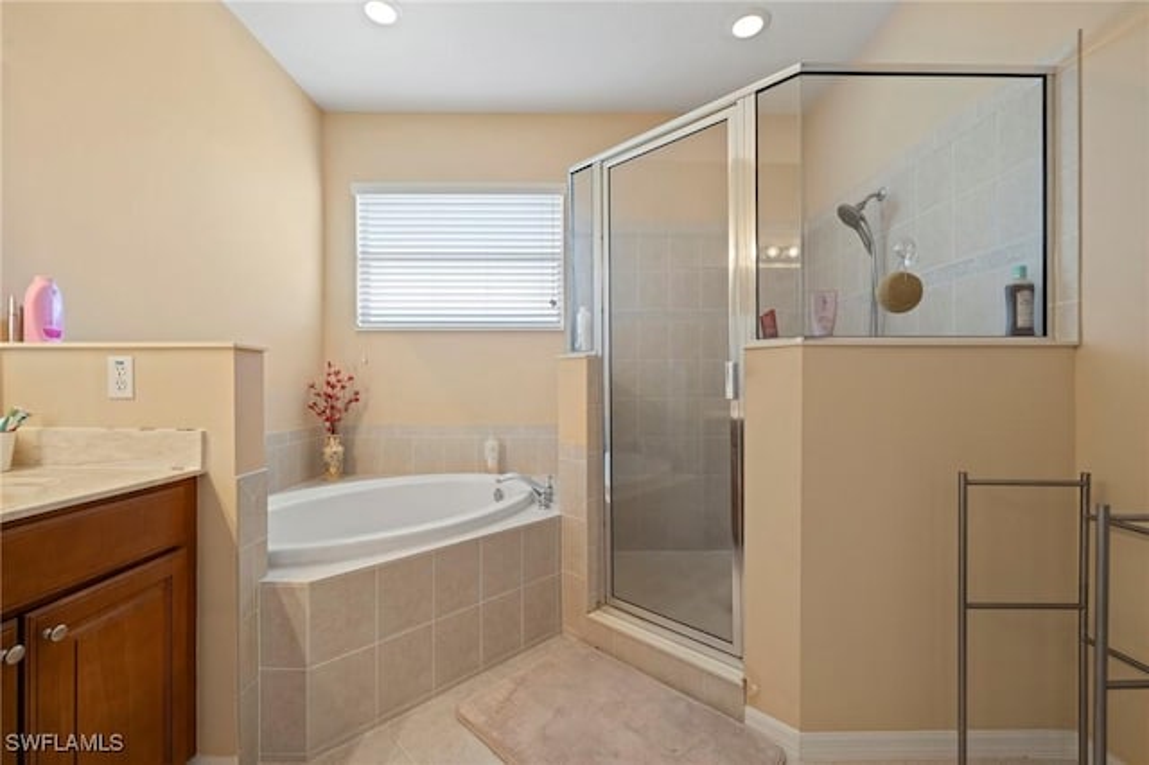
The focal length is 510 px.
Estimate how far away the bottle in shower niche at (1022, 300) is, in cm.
153.3
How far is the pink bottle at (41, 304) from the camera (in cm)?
146.6
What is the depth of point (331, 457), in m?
2.840
